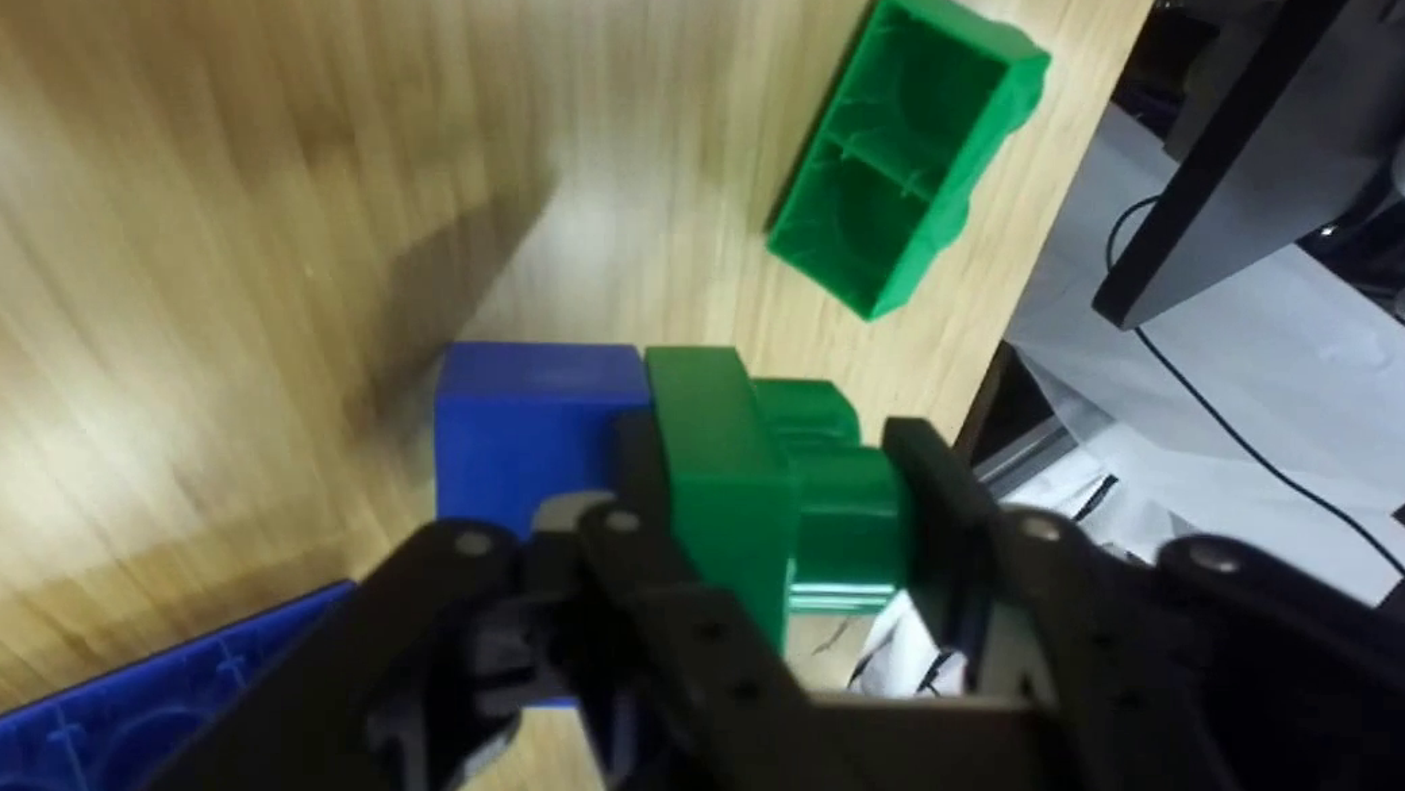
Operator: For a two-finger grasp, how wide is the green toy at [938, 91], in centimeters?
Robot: 3.3 centimeters
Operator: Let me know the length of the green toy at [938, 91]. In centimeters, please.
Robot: 6.3 centimeters
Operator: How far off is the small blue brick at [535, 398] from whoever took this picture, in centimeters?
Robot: 16.2 centimeters
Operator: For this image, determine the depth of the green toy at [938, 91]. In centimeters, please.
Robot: 19.5 centimeters
